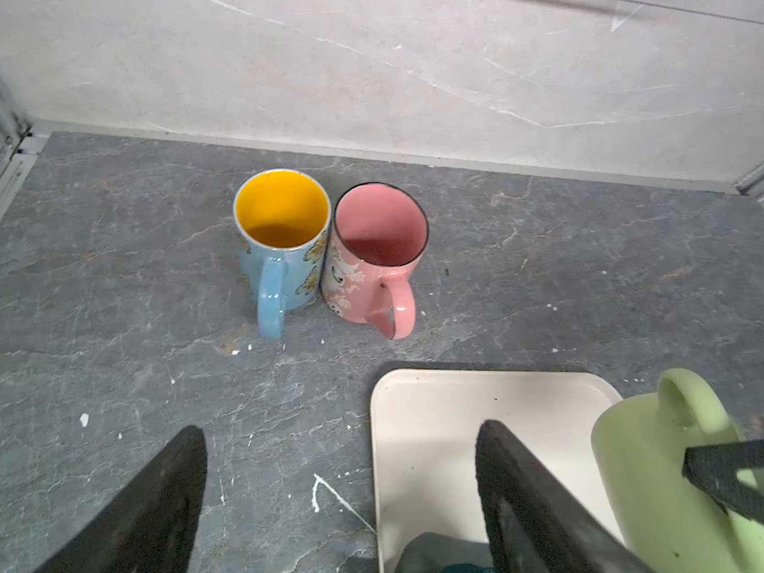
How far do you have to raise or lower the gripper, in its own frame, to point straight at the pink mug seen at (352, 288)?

down by 10.0 centimetres

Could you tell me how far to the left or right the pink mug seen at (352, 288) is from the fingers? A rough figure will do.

right by 1 centimetre

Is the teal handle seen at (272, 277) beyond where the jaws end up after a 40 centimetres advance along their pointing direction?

no

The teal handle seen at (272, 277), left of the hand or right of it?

left

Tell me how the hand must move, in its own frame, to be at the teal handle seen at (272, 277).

left by 5.4 centimetres, down by 7.0 centimetres, forward by 18.9 centimetres

